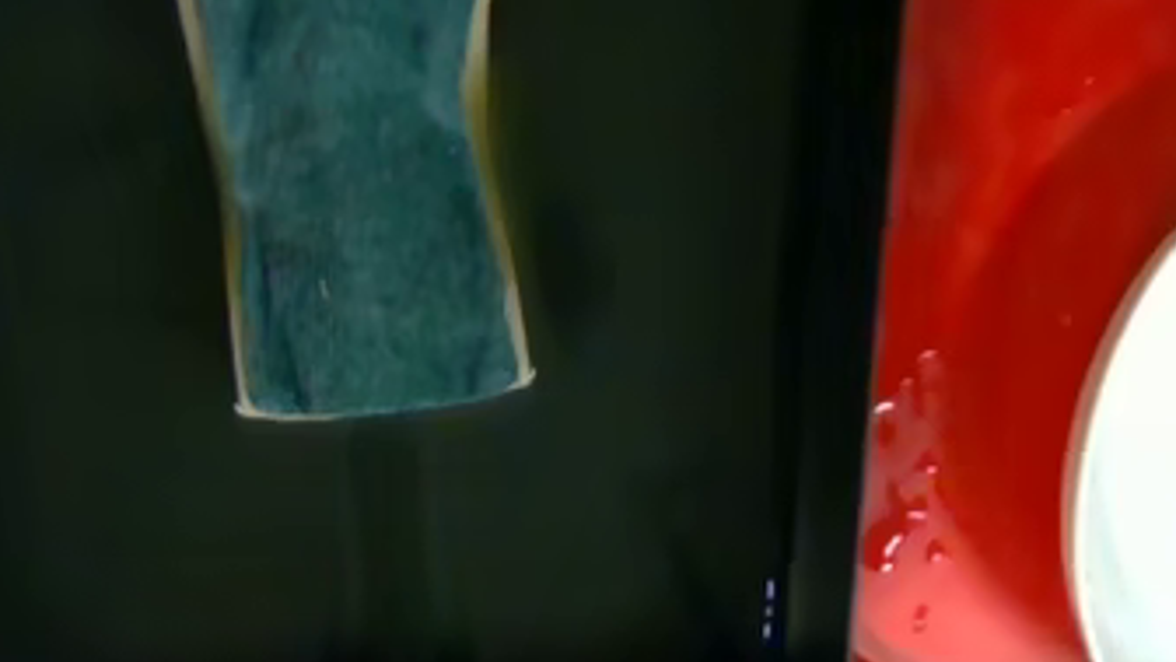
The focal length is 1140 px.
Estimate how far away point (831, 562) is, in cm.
24.6
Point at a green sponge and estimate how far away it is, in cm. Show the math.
Position in the image: (348, 145)
Edges: (216, 159), (484, 135)
Apparent size = √((484 - 216)² + (159 - 135)²) = 269 px
Real size ≈ 4.7 cm
Distance from the camera = focal length × real size / apparent size = 1140 × 4.7 / 269 = 19.9 cm
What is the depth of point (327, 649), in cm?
24.7
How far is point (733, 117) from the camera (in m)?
0.239
